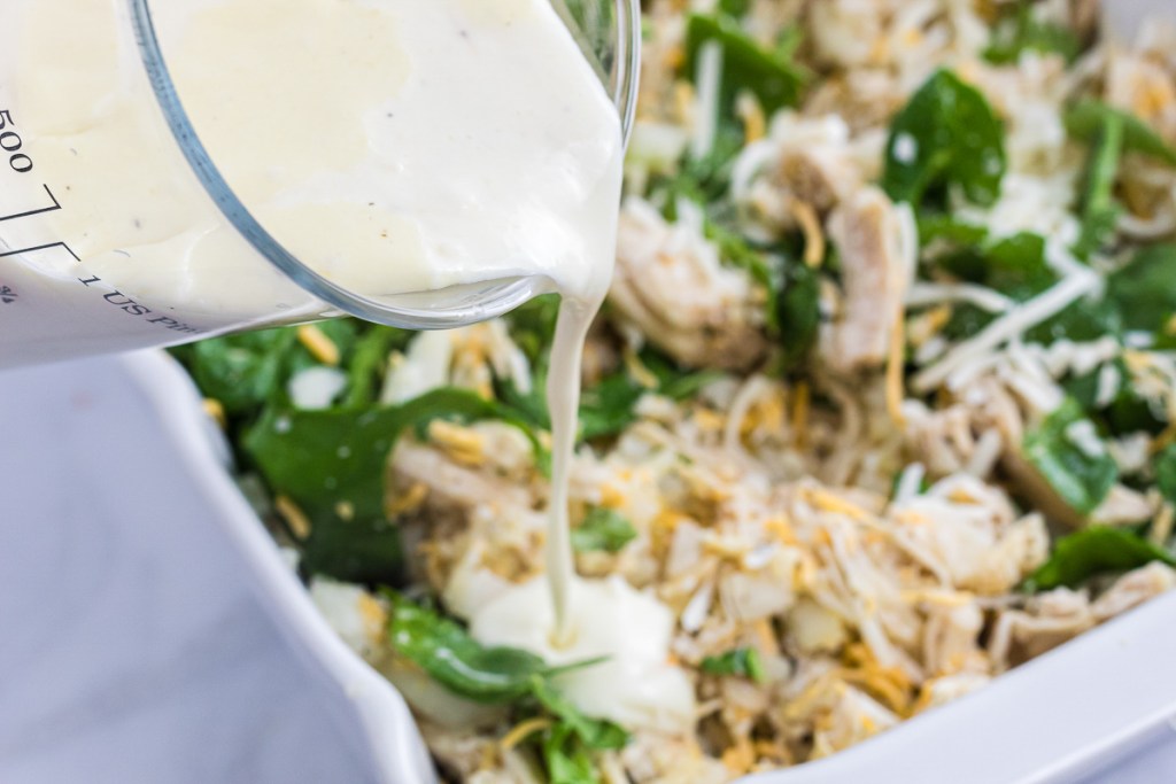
[request] Could you work out the distance between the shredded cheese at (1006, 330) and the chicken chunk at (871, 279)? A rough figure will do.
[reply] 2 centimeters
[request] What's the range from the camera to the shredded cheese at (1006, 330)? A rough figure will do.
[reply] 28 centimeters
[request] closer to camera: point (611, 491) or point (401, 265)?
[reply] point (401, 265)
[request] How far are point (611, 491) and point (84, 639) from each other? A rough figure will do.
[reply] 8 centimeters
[request] What distance separates the chicken chunk at (871, 279) from the camera? A rough figure will do.
[reply] 28 centimeters
